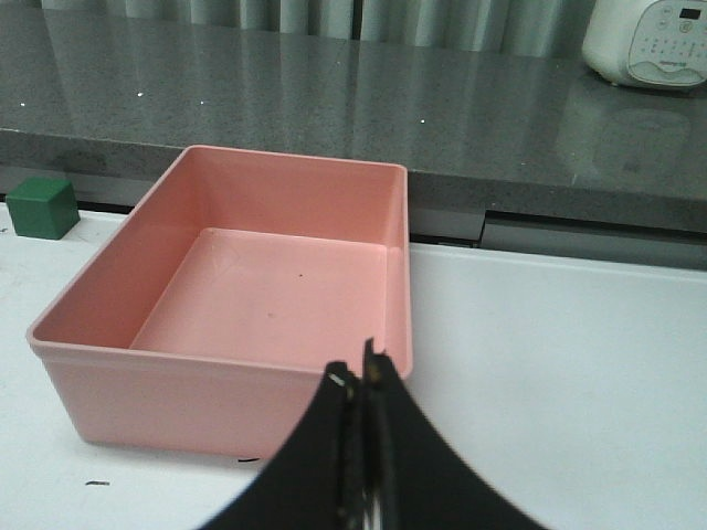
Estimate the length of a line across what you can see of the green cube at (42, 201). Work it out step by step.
Actual size: about 6.6 cm
Opposite edges: (42, 178), (42, 237)
Size in pixels = 237 - 178 = 59 px
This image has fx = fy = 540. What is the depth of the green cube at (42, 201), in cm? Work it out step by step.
Distance from the camera = focal length * actual size / size in pixels = 540 * 6.6 / 59 = 60.4 cm
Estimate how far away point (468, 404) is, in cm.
44.6
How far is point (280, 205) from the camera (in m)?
0.614
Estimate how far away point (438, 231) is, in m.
0.652
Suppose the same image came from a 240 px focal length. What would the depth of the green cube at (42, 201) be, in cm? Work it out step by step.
Distance from the camera = focal length * actual size / size in pixels = 240 * 6.6 / 59 = 26.8 cm
